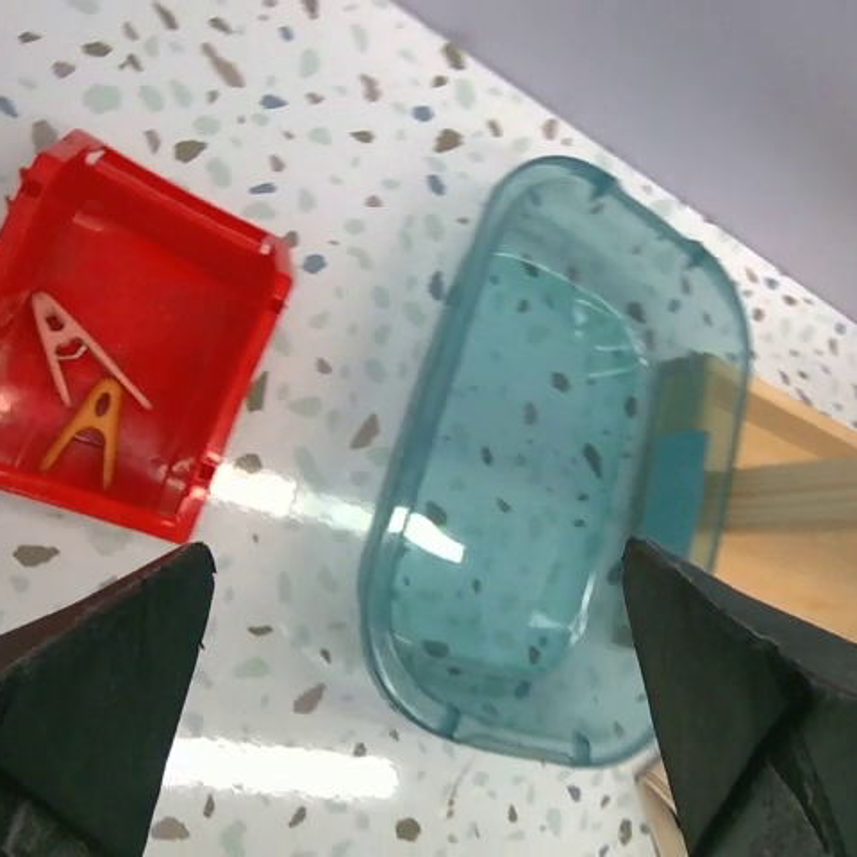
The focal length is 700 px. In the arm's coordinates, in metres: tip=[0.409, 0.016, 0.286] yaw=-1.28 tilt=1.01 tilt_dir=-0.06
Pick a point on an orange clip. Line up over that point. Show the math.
Orange clip: pixel (108, 391)
Spot straight below the gripper: (193, 510)
Error right in the image ≈ -0.047 m
Error up in the image ≈ 0.062 m
Image right, in the arm's axes = (cos(yaw), sin(yaw)) = (cos(-1.28), sin(-1.28)) = (0.287, -0.958)
Image up, in the arm's axes = (-sin(yaw), cos(yaw)) = (0.958, 0.287)
Move = error right × image right + error up × image up = -0.047 × (0.287, -0.958) + 0.062 × (0.958, 0.287) = (0.046, 0.063) m
Goal = tip + move = (0.409, 0.016) + (0.046, 0.063) = (0.455, 0.079) m
Distance to move = √(0.046² + 0.063²) = 0.078 m
Lined up before the move (within 0.02 m)? 0.078 ≥ 0.02, so no
